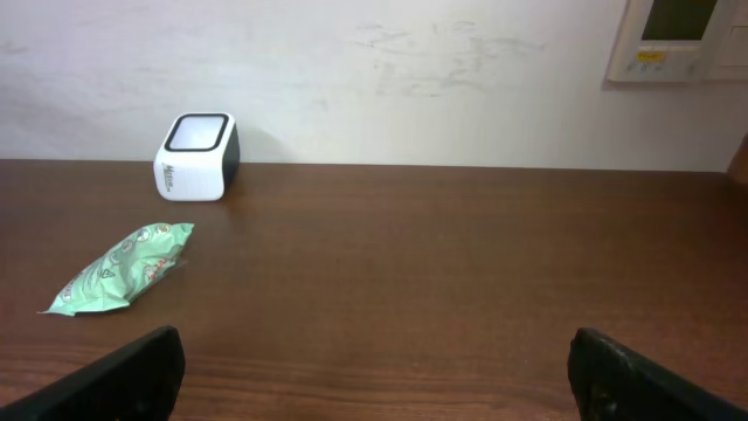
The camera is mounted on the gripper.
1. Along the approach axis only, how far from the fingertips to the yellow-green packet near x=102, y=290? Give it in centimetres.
18.6 centimetres
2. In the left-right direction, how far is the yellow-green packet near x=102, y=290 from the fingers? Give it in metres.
left 0.227 metres
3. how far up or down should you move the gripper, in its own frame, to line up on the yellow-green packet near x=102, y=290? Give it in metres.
down 0.123 metres
